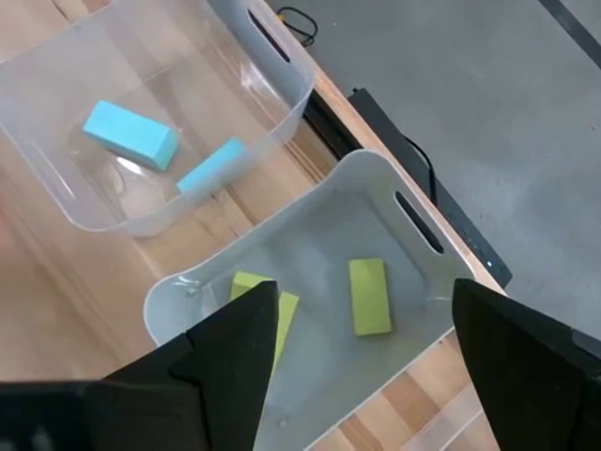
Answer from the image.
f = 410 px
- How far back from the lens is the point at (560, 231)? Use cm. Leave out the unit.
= 127.8
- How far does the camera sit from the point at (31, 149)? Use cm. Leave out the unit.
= 33.4
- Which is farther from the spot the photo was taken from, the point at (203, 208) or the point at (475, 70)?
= point at (475, 70)
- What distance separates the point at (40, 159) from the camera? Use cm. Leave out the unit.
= 35.9
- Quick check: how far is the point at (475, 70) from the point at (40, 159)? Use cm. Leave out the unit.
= 142.6
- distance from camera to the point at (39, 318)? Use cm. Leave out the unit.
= 33.6
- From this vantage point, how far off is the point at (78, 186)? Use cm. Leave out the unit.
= 35.9
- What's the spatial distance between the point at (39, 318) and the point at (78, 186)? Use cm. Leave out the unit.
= 11.2
